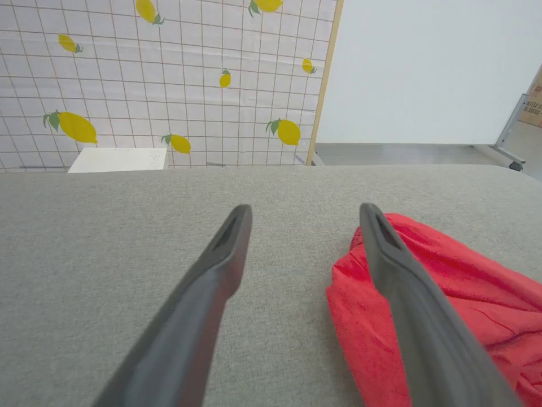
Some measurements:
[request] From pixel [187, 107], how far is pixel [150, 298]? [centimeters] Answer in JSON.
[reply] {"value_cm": 67.4}
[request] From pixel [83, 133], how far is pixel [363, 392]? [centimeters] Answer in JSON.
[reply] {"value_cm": 88.3}
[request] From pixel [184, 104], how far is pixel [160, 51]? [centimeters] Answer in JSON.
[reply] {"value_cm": 13.9}
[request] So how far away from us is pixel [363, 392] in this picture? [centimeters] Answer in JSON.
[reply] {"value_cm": 15.3}
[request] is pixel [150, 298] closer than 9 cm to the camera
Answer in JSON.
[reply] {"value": false}
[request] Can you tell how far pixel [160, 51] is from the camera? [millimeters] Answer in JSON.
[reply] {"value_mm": 679}
